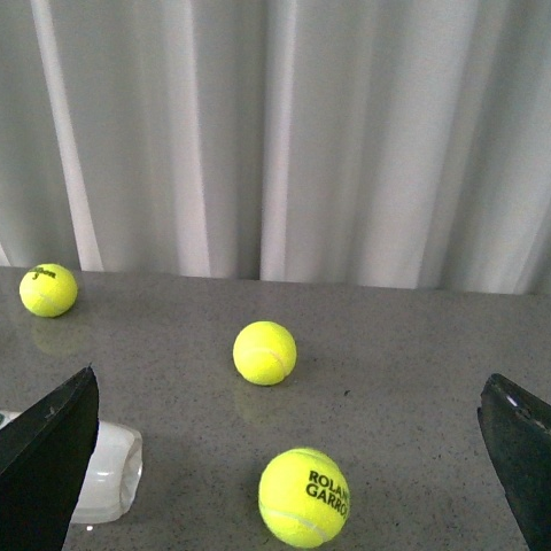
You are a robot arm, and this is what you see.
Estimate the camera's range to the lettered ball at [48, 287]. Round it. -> 57 centimeters
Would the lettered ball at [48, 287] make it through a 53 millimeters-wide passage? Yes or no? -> no
